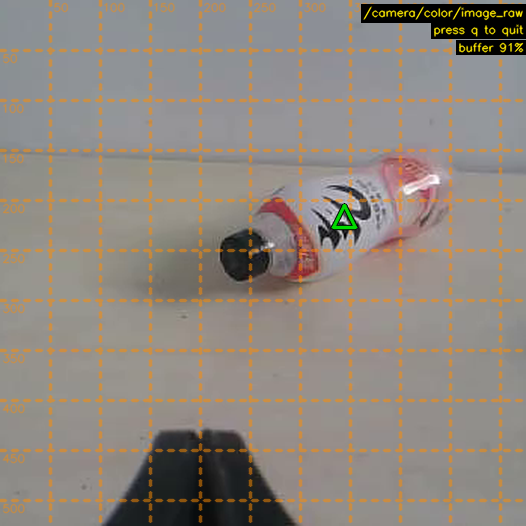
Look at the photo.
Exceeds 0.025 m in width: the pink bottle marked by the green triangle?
Yes
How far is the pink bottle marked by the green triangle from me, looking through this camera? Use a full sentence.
Along the camera's viewing axis, the pink bottle marked by the green triangle is 0.473 m out.
